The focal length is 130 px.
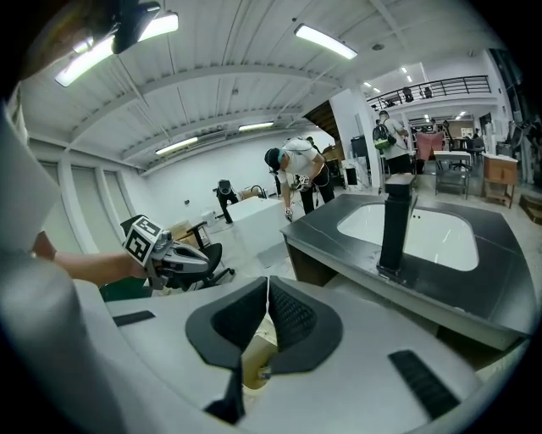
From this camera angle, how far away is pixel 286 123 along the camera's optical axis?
4321 millimetres

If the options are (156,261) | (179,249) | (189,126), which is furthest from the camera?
(189,126)

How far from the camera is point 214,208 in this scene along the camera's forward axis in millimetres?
4610

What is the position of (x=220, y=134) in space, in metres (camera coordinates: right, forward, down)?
(-1.684, 3.653, -2.636)

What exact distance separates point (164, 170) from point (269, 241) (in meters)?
4.61

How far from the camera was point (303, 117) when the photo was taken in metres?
3.88

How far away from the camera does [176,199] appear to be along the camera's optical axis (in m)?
4.00

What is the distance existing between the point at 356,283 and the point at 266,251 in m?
1.27

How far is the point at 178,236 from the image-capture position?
7.073 feet

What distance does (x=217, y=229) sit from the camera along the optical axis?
3578 mm

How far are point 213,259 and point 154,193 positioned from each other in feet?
15.14

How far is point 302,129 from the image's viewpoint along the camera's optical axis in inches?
198.69

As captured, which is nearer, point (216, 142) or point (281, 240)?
point (281, 240)

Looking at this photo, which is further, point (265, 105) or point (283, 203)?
point (265, 105)

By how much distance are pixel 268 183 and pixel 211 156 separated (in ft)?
8.10

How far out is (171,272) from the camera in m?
0.24

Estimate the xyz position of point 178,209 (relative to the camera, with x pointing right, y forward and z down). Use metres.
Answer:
(-3.422, 4.083, -0.170)

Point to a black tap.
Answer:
[394, 221]
